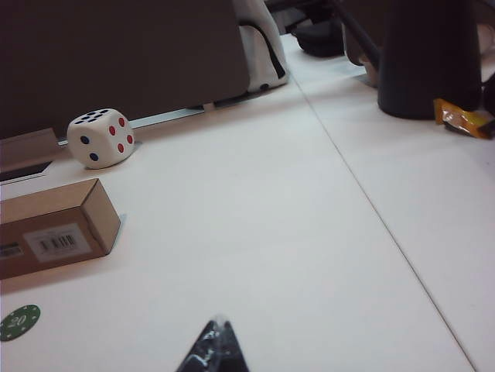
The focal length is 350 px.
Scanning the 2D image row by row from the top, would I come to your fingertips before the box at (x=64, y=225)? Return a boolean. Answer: false
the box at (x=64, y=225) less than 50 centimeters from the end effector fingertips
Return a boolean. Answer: true
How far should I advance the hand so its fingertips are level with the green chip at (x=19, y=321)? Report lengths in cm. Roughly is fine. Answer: 15 centimeters
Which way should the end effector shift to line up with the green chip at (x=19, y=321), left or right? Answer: left
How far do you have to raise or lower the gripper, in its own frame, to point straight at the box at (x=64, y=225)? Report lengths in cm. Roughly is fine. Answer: down 15 centimeters
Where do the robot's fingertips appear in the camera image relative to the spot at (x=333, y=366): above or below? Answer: above
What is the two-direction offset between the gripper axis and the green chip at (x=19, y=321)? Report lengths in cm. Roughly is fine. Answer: left 21 centimeters, down 20 centimeters
